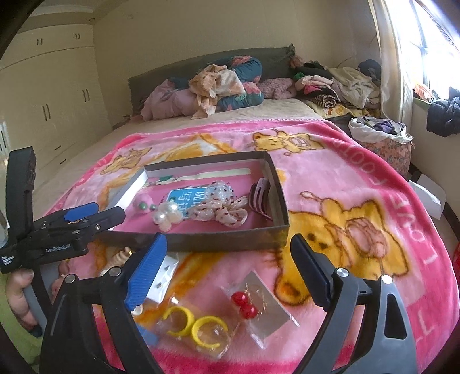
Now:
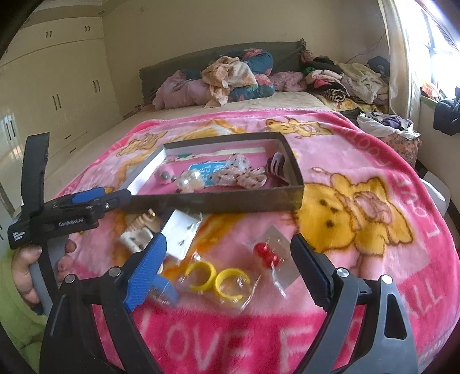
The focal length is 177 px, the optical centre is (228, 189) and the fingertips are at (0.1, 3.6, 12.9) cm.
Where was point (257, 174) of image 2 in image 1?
[238, 207]
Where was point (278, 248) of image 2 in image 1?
[256, 299]
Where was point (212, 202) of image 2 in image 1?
[189, 242]
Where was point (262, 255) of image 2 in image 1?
[239, 304]
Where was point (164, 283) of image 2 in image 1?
[143, 329]
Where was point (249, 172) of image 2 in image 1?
[230, 203]
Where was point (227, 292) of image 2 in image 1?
[205, 340]
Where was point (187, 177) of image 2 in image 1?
[164, 211]
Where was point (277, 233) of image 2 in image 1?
[256, 281]
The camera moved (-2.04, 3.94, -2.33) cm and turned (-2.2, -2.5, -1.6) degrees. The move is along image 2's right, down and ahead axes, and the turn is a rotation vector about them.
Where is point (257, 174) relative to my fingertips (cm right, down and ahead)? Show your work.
Same point in image 1: (238, 207)
Lens distortion: small
Corrected for the turn = (238, 207) rotated by (2.2, 2.5, 1.6) degrees = (245, 201)
Parallax in y = 201 − 174 = 27 px
Pixels from centre = 201 − 189 = 12 px
Depth = (focal length × move down − pixels from centre × move ahead) / parallax = (177 × 3.94 − 12 × (-2.33)) / 27 = (697.38 − (-27.96)) / 27 = 725.34 / 27 = 26.9 cm
Right of the camera = (x − centre x) × depth / focal length = (257 − 228) × 26.9 / 177 = 4.4 cm
Down from the camera = (y − centre y) × depth / focal length = (174 − 189) × 26.9 / 177 = -2.3 cm
From the fingertips = (right, down, depth) − fingertips = (4.4, -2.3, 26.9) − (0.1, 3.6, 12.9) = (4.3, -5.9, 14.0) cm
Would the fingertips close on that exact spot? no
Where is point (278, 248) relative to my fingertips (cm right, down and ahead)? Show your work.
Same point in image 1: (256, 299)
Lens distortion: too large to triangulate
Depth ≈ 16.9 cm
Right of the camera ≈ 5.1 cm
Down from the camera ≈ 6.1 cm
From the fingertips = (right, down, depth) − fingertips = (5.1, 6.1, 16.9) − (0.1, 3.6, 12.9) = (5.0, 2.5, 4.0) cm
Would the fingertips close on that exact spot? no
